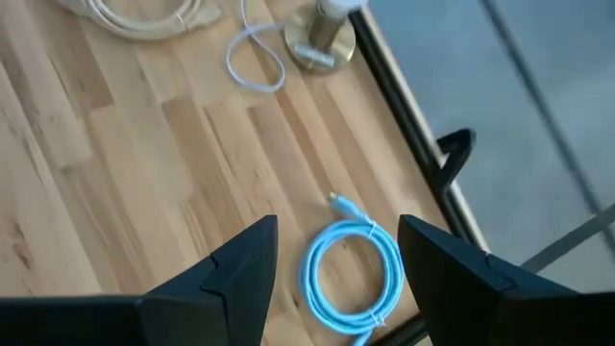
60 centimetres — is pixel [302, 14] closer than that to the camera?
yes

300 centimetres — is pixel [522, 86] closer than that to the camera?
yes

20 centimetres — is pixel [263, 104] closer than that to the camera?
no

